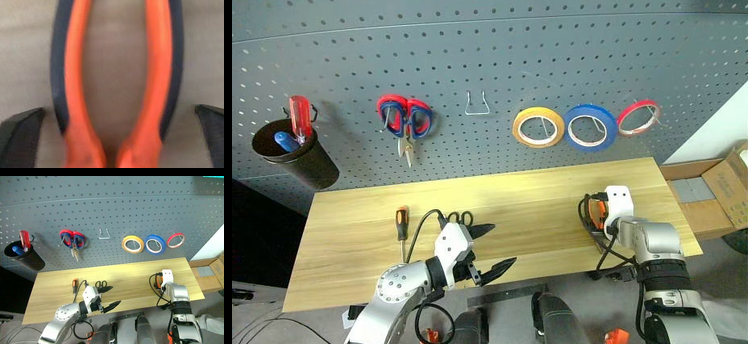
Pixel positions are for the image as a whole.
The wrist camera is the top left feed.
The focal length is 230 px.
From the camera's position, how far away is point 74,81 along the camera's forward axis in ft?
0.299

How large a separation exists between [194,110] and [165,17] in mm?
45

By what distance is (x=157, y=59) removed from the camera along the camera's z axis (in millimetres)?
93

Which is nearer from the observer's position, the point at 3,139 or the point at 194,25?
the point at 3,139

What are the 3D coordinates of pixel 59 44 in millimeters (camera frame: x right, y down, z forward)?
(-21, -16, 91)

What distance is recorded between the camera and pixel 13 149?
7.0 cm

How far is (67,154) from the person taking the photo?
0.092 metres

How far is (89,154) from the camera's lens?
0.091 metres

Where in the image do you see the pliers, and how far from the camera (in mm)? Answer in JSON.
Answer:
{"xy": [156, 77], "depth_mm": 92}

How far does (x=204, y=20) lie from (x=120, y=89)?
50 millimetres

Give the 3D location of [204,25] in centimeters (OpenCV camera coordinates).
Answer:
(4.2, -2.7, 10.7)

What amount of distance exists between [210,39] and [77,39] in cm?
6.1

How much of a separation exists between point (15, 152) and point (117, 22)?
0.069 meters

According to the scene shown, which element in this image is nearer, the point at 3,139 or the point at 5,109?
the point at 3,139

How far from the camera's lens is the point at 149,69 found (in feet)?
0.320

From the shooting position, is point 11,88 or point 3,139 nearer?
point 3,139

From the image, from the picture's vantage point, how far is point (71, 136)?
0.091 metres

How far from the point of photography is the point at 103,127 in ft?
0.346
